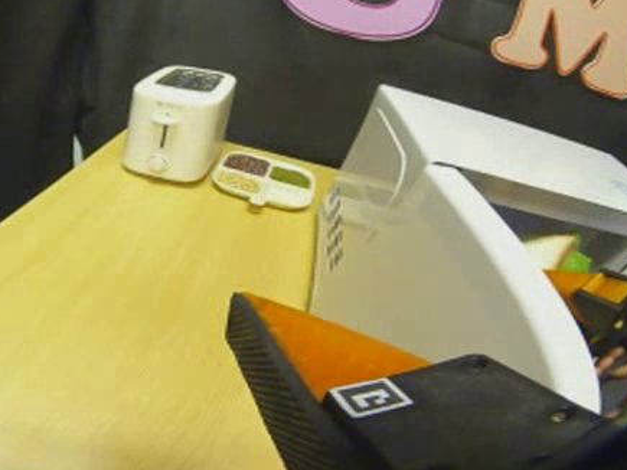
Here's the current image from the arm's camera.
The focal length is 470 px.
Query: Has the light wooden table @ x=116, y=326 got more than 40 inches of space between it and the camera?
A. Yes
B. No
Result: B
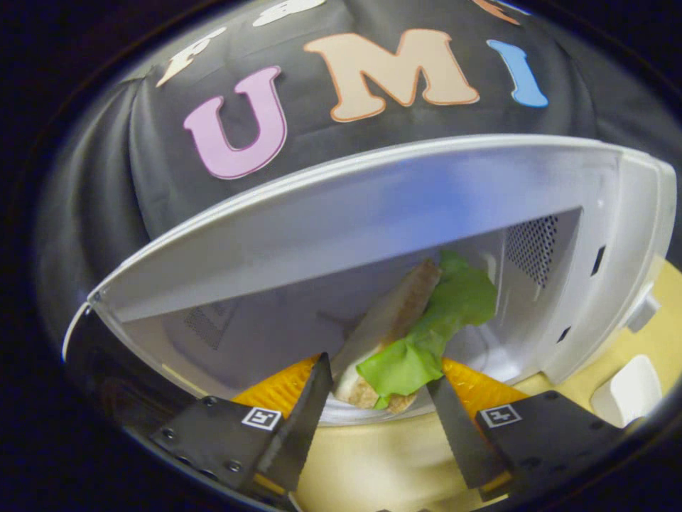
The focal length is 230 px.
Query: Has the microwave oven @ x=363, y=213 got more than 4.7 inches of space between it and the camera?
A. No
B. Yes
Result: A
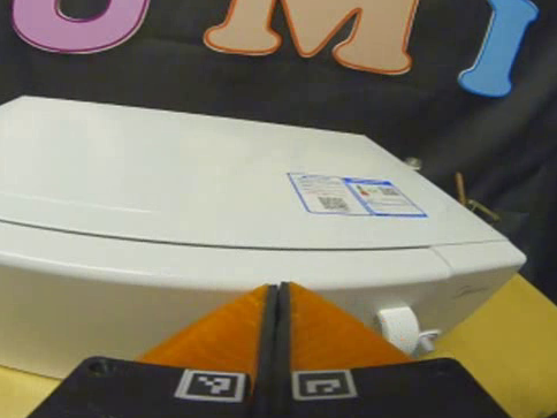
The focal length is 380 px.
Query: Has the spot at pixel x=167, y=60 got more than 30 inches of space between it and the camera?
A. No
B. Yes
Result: A
